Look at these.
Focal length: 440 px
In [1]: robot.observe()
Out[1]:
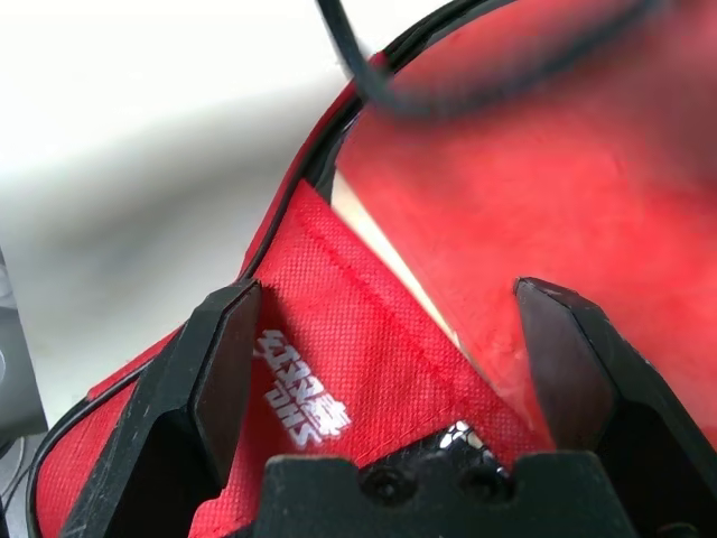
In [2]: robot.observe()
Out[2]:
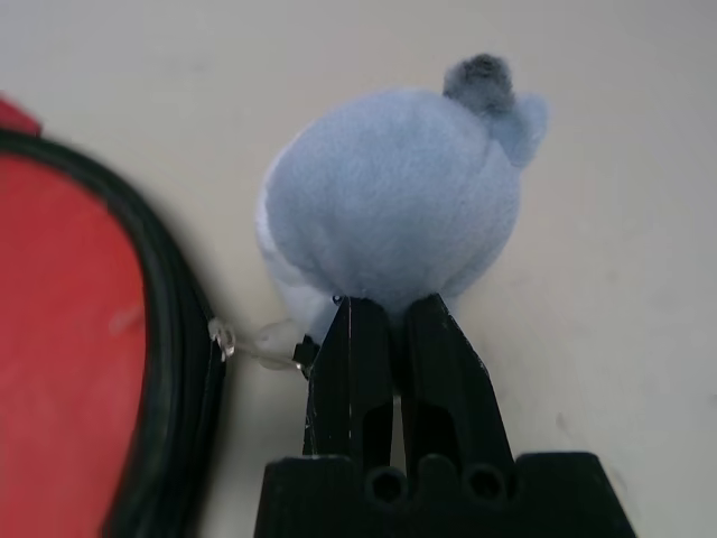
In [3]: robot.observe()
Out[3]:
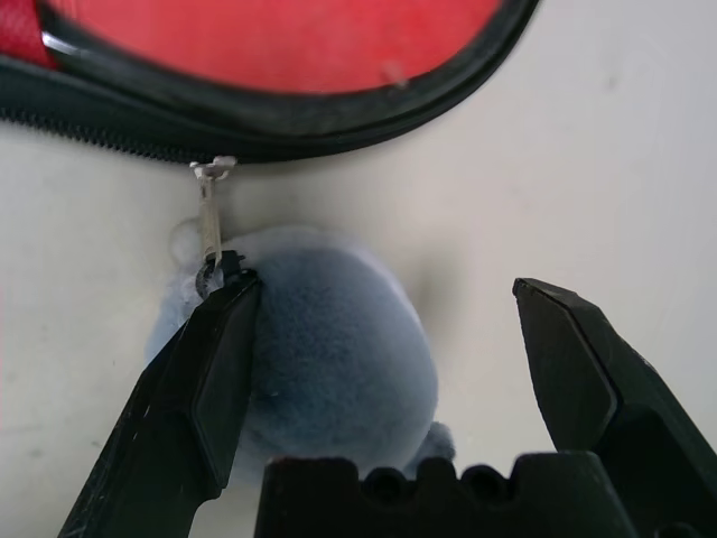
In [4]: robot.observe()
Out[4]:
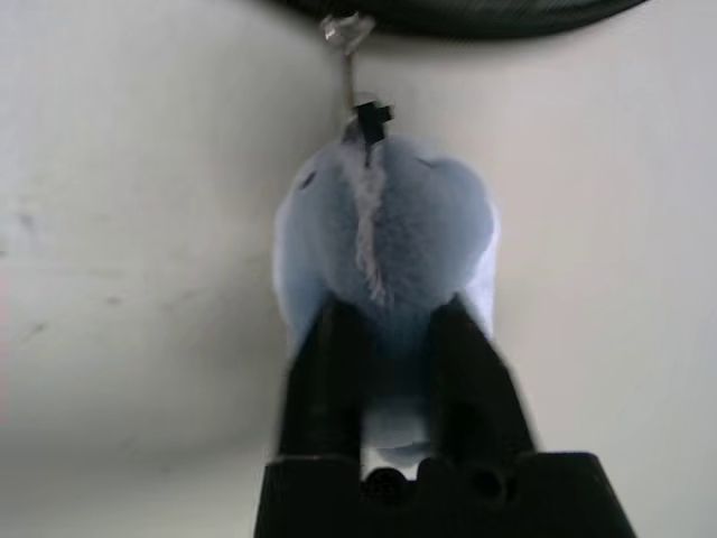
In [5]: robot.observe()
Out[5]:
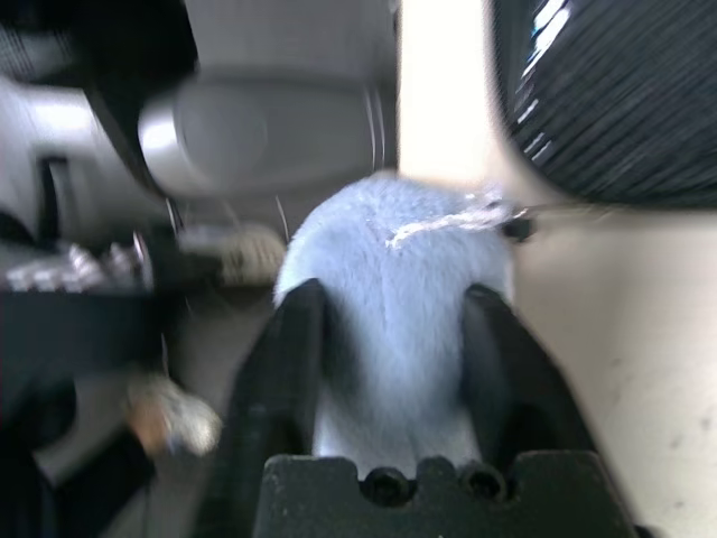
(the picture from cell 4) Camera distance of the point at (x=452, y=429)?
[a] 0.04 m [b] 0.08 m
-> b
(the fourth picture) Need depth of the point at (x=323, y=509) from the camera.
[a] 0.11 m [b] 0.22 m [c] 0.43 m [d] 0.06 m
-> d
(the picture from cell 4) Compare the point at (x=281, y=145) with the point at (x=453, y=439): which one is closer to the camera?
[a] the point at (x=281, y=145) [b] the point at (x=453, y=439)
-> b
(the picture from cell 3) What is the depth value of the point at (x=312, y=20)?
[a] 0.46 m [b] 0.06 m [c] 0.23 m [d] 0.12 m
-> d
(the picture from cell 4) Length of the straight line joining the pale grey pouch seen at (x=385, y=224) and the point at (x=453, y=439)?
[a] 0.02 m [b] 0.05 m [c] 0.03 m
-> b
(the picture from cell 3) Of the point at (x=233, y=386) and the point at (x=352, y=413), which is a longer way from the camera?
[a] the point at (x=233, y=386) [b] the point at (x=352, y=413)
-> b
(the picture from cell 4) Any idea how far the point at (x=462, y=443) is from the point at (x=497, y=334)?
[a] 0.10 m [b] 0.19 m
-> a
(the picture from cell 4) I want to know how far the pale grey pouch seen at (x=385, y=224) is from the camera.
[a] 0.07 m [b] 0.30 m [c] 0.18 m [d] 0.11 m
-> d
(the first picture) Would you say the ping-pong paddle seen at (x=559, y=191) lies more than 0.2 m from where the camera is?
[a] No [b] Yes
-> a
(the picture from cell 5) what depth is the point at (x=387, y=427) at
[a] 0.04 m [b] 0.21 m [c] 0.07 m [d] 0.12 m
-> d
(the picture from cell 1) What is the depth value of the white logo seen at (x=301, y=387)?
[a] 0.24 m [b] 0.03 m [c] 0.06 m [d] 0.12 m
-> d
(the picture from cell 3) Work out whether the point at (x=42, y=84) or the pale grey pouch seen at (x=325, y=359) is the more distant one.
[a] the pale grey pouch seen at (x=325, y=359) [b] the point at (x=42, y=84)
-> a
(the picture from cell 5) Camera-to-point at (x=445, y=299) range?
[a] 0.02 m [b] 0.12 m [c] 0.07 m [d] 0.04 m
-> b
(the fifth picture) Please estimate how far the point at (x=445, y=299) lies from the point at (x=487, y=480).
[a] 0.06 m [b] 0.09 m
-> a
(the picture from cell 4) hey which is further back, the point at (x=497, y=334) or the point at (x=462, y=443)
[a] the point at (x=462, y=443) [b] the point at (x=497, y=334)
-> b
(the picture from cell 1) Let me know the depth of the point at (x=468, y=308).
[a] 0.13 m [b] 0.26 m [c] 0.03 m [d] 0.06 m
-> a
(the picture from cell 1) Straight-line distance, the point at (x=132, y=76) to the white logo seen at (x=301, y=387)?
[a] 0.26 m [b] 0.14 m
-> b
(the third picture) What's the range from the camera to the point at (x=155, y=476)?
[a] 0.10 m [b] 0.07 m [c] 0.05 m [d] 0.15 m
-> b
